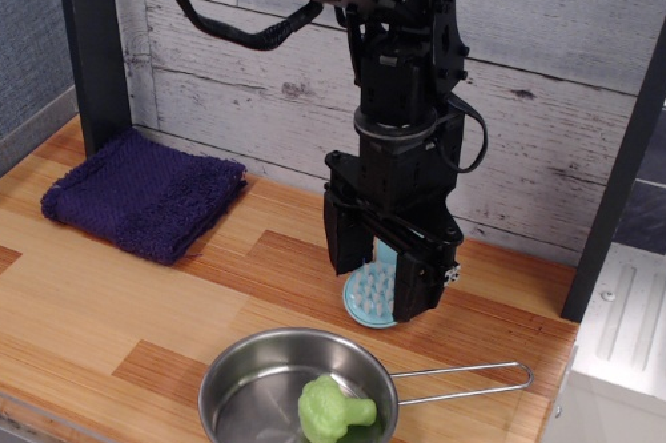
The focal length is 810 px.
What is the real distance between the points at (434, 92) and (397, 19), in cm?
4.5
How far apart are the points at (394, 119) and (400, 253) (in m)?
0.069
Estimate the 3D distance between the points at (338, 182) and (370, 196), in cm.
3.8
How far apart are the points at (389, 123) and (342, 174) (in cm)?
5.9
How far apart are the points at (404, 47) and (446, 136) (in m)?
0.054
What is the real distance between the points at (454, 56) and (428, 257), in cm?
9.6
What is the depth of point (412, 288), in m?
0.412
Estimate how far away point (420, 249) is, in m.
0.406
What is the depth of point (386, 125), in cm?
38.2
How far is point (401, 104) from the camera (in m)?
0.373
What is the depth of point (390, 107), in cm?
37.7
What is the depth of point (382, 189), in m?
0.405
